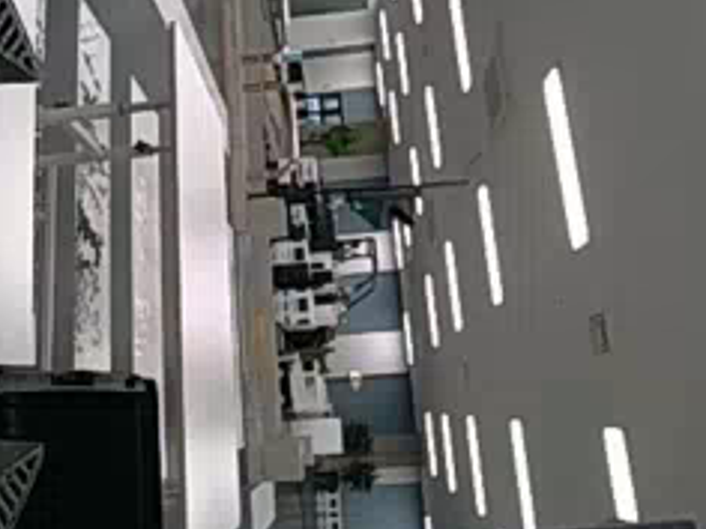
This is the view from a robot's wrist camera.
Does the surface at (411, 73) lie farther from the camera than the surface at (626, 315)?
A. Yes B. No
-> A
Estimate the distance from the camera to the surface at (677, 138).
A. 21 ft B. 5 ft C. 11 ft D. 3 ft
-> C
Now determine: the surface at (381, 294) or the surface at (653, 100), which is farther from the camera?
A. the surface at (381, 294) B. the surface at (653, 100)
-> A
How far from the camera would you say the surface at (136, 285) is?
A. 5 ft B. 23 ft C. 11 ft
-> C
